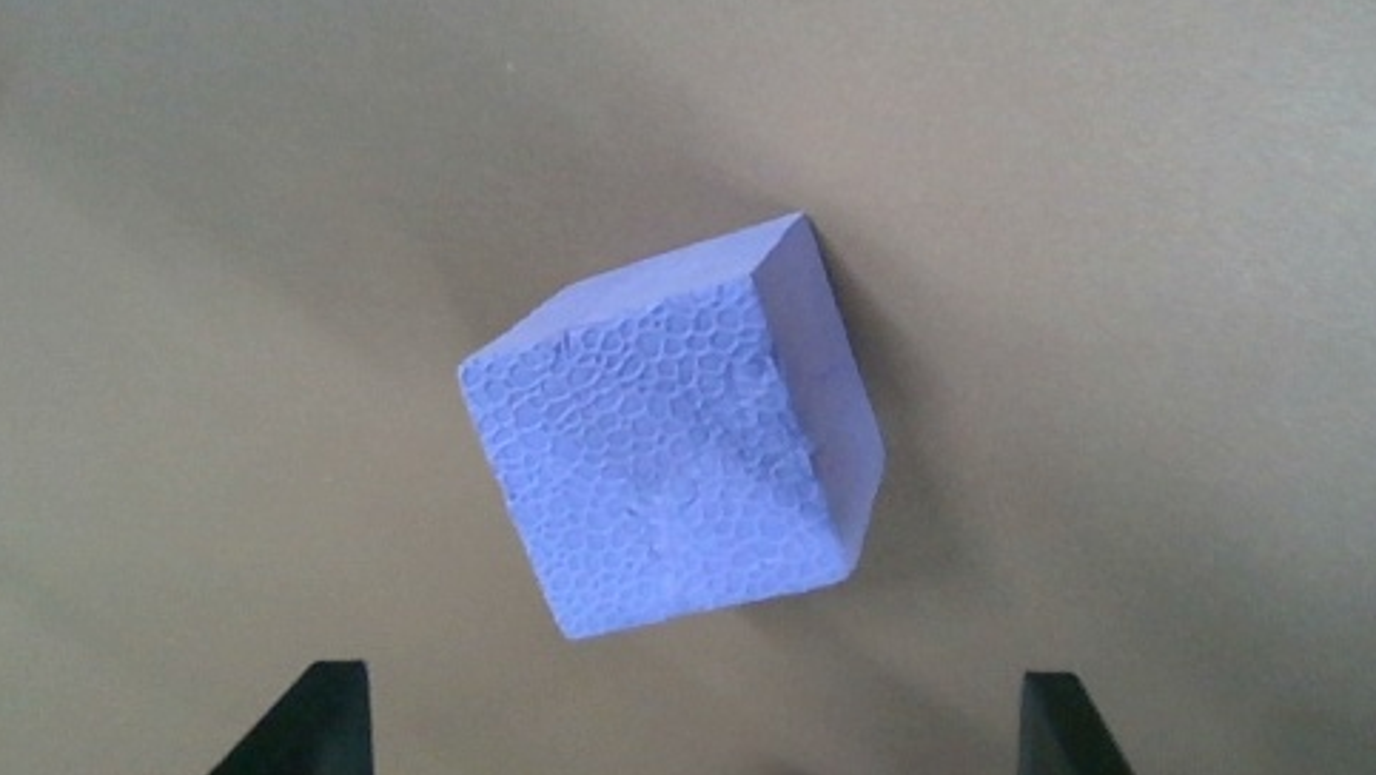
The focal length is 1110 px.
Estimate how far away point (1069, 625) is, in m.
0.255
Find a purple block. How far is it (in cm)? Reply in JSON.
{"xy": [673, 417], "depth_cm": 19.4}
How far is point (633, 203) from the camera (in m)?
0.249
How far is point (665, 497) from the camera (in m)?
0.198
